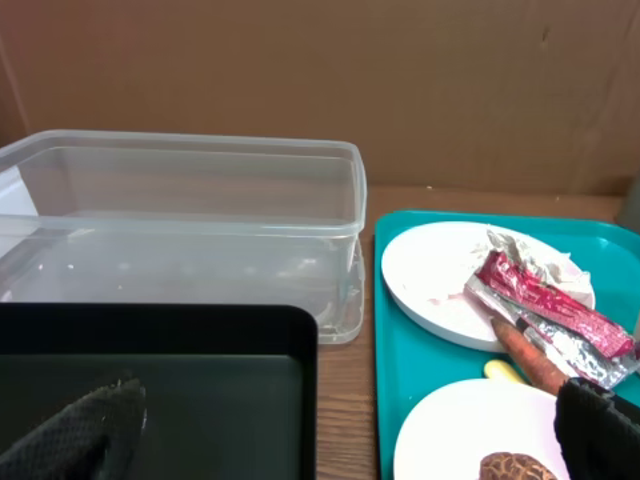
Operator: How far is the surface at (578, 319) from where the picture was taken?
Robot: about 291 millimeters
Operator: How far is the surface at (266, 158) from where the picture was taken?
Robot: about 444 millimeters
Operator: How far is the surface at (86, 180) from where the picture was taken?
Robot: about 463 millimeters
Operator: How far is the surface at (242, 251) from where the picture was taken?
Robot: about 295 millimeters
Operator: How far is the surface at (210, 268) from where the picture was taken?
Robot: about 309 millimeters
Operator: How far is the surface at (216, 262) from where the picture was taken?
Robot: about 305 millimeters
